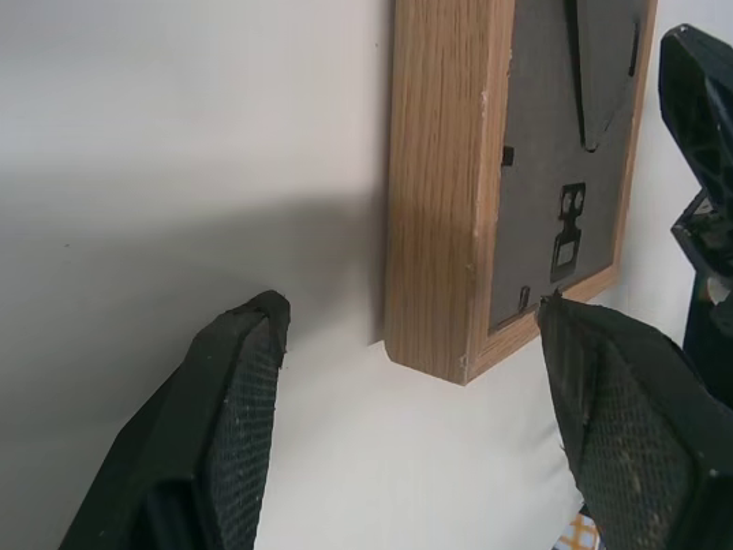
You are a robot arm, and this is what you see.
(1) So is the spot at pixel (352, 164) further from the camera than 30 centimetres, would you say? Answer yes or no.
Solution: No
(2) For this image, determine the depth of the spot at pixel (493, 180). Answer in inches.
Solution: 4.3 inches
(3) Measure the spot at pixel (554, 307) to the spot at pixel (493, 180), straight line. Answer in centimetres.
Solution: 3.1 centimetres
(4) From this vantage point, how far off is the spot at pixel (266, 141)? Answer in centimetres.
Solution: 9.2 centimetres
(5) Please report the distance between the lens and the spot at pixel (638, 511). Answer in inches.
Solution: 2.7 inches
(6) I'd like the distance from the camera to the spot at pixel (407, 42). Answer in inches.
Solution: 4.1 inches
